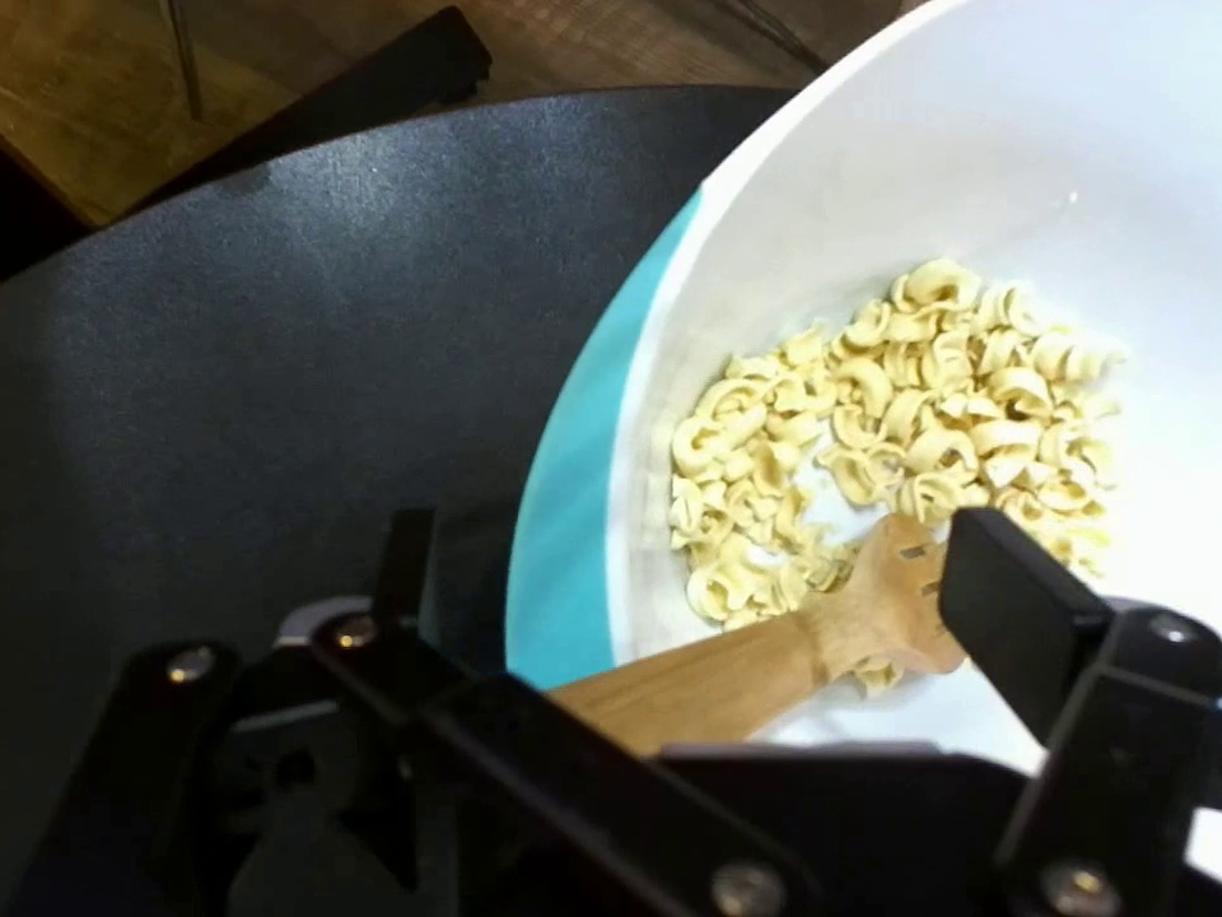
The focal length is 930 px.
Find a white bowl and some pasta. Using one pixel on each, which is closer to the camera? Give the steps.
White bowl: at (1069, 142), depth ≈ 27.8 cm
Pasta: at (940, 405), depth ≈ 34.9 cm
Comparison: 27.8 < 34.9
Answer: white bowl
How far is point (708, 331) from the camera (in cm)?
29.8
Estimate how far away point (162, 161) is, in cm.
108.9
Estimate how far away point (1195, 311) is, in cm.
31.4
